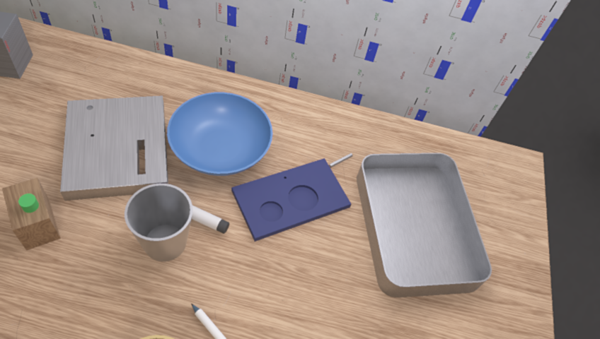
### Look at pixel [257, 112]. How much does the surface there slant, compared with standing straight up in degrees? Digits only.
25

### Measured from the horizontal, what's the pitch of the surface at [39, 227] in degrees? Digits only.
90

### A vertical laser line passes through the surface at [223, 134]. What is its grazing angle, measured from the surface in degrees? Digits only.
90

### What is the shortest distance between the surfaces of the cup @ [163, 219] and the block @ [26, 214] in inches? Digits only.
4

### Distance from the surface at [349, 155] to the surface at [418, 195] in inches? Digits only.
5

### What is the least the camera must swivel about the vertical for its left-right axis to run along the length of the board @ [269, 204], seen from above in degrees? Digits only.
25

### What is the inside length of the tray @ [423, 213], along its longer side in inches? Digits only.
8

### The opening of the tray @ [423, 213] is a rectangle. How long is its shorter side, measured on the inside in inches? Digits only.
6

